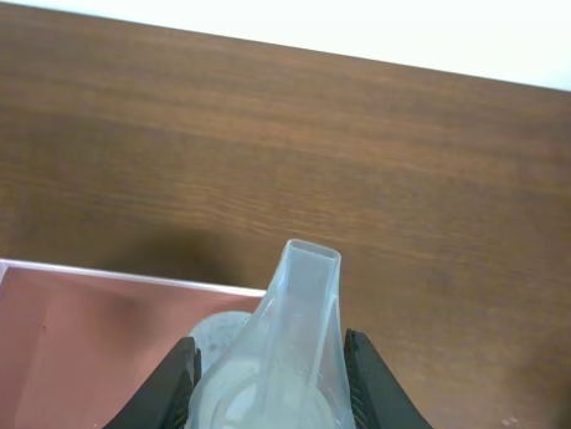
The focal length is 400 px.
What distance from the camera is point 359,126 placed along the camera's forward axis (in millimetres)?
455

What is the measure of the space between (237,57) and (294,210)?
0.207 meters

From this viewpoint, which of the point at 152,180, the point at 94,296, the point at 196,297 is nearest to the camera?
the point at 196,297

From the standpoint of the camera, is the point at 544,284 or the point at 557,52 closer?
the point at 544,284

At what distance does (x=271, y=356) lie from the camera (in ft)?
0.273

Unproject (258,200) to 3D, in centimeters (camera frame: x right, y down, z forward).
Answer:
(-2.8, -1.4, 40.4)

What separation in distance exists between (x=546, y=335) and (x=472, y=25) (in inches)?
12.45

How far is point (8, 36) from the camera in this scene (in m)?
0.453

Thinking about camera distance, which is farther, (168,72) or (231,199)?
(168,72)

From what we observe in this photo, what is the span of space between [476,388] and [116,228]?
35.2 centimetres

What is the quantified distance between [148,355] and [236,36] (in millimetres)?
372

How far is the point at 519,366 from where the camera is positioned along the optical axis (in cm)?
36.9

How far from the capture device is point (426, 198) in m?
0.427

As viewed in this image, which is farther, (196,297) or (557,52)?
(557,52)

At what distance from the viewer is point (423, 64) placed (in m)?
0.495

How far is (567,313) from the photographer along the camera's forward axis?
0.395m

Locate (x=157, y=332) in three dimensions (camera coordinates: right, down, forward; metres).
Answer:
(-0.111, 0.102, 0.340)

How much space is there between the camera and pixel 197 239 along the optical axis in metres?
0.380

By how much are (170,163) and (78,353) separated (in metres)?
0.198

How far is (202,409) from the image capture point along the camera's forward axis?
82mm

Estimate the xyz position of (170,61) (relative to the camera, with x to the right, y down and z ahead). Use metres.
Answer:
(-0.136, -0.180, 0.463)

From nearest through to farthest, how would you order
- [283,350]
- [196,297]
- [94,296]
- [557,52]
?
1. [283,350]
2. [196,297]
3. [94,296]
4. [557,52]

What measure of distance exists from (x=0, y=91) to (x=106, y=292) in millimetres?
275
